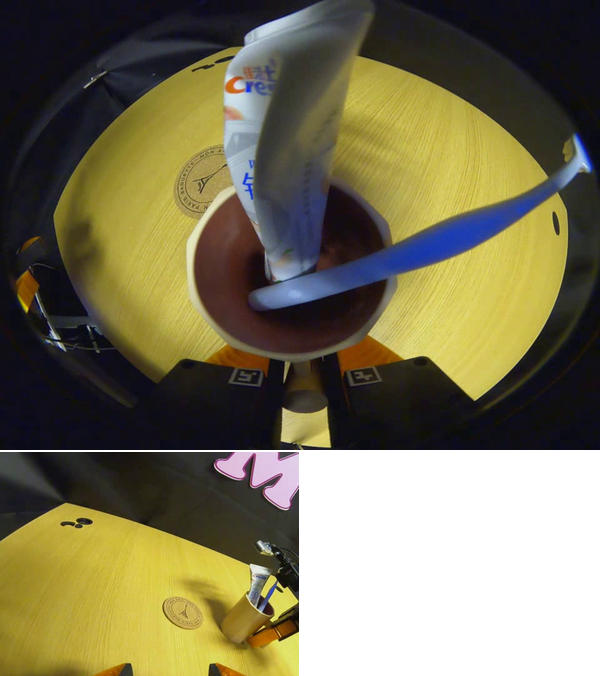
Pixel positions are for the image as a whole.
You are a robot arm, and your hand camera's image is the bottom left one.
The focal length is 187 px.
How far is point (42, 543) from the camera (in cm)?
34.7
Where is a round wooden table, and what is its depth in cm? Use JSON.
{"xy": [51, 614], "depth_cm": 23.9}
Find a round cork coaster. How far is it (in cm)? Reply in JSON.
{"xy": [183, 612], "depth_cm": 37.7}
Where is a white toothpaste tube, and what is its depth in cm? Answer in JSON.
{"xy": [258, 581], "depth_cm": 34.8}
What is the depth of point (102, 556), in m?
0.410
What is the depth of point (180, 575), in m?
0.493
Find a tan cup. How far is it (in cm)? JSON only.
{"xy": [241, 621], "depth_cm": 34.8}
